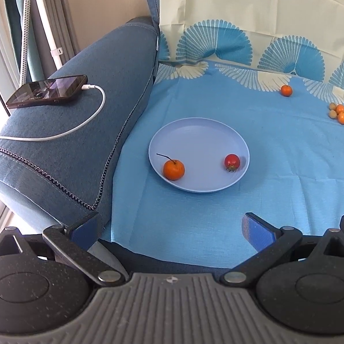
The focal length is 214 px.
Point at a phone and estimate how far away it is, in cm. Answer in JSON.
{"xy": [47, 91], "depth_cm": 31.2}
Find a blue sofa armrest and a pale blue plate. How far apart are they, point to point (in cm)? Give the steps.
Blue sofa armrest: at (79, 149), depth ≈ 30.0 cm
Pale blue plate: at (196, 131), depth ≈ 47.1 cm
Difference in the image plane ≈ 19.9 cm
Depth difference = 47.1 − 30.0 = 17.1 cm
Distance = √(difference in the image plane² + depth difference²) = √(19.9² + 17.1²) = 26.2 cm
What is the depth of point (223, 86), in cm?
61.6
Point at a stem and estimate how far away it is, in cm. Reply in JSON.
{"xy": [168, 157], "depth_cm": 41.8}
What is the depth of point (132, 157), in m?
0.411
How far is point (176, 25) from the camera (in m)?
0.599
